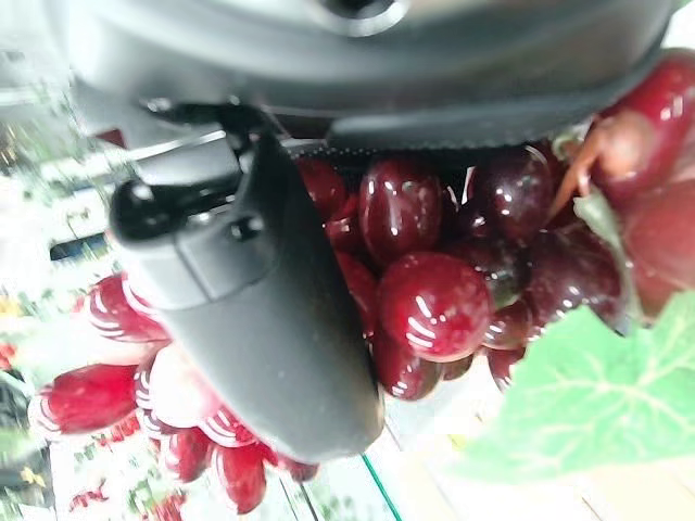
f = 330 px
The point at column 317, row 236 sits 0.068 m from the camera.
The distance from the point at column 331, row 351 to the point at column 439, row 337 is 0.024 m.
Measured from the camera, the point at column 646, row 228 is 0.072 m away.
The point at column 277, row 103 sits 0.053 m from the camera.
